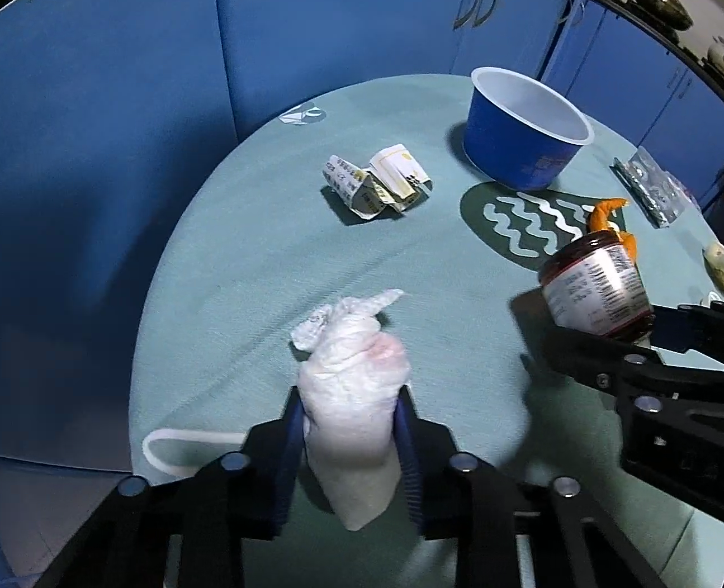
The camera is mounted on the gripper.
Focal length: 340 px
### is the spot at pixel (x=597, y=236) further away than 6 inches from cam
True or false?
false

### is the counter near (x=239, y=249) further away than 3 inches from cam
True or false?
true

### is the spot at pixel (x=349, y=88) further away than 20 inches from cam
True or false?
false

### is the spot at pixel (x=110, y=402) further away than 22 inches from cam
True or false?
false

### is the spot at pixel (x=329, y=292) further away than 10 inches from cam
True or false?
false

